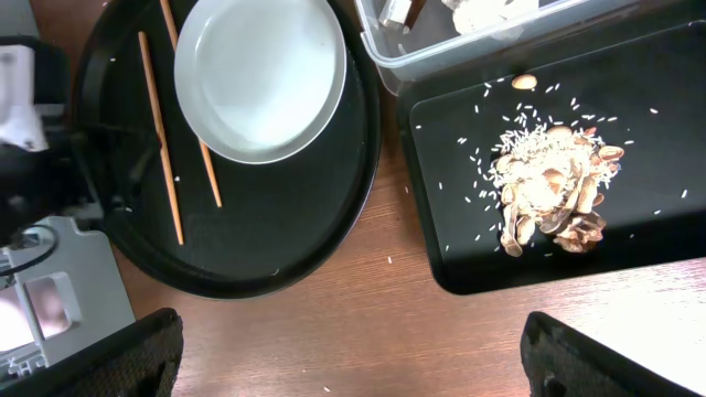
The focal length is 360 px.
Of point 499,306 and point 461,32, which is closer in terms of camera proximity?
point 461,32

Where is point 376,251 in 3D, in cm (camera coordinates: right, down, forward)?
(2.7, 5.5, 36.4)

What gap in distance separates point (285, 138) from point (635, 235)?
33.4 cm

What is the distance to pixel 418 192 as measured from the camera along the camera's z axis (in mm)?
345

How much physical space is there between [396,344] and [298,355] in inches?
4.39

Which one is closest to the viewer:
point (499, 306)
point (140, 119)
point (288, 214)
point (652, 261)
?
point (652, 261)

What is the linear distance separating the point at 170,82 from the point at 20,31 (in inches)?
7.85

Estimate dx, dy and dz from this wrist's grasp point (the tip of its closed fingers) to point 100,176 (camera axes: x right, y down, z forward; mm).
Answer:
(-188, -50, 174)

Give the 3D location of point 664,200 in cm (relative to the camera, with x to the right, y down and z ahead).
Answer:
(26.5, 0.2, 29.9)

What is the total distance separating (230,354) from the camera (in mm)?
417

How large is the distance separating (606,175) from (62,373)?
369 millimetres

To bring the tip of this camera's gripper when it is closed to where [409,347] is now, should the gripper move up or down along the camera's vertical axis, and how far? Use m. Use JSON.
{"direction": "down", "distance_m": 0.119}

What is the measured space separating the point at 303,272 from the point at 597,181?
0.929 feet

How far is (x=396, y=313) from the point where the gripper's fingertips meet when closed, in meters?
0.29

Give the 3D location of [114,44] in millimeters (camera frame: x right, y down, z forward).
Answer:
(-274, -177, 412)

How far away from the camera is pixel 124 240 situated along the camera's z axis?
1.382 ft

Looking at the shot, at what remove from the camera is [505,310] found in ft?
1.11

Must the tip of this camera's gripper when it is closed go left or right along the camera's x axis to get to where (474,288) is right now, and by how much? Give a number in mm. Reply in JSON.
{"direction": "right", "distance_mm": 113}

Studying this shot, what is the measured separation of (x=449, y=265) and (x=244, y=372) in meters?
0.27

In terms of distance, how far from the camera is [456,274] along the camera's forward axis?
1.131ft

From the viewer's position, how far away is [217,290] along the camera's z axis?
0.40m

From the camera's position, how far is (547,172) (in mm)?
315

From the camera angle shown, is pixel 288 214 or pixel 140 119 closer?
pixel 288 214

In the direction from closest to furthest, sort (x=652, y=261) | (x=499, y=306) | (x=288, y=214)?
(x=652, y=261), (x=499, y=306), (x=288, y=214)

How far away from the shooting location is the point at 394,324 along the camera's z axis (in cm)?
36.6

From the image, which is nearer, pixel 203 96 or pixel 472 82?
pixel 472 82

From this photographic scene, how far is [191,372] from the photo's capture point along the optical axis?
43.3cm
